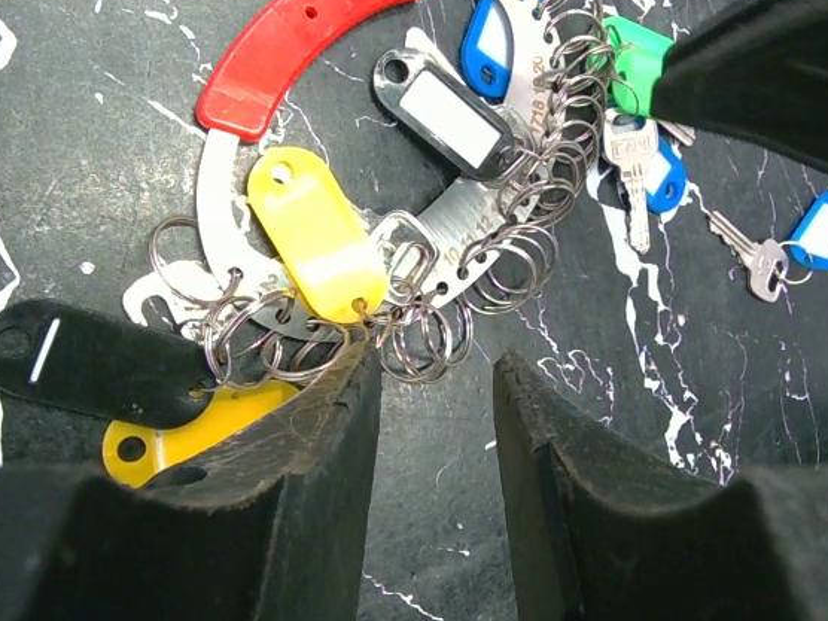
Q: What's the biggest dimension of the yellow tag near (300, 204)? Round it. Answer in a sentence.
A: Based on the photo, the length of the yellow tag near (300, 204) is estimated at 0.05 m.
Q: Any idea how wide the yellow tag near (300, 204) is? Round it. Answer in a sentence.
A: The physical width of the yellow tag near (300, 204) comes out to 0.02 m.
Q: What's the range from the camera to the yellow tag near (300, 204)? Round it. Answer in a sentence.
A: The yellow tag near (300, 204) appears at a camera distance of 0.16 m.
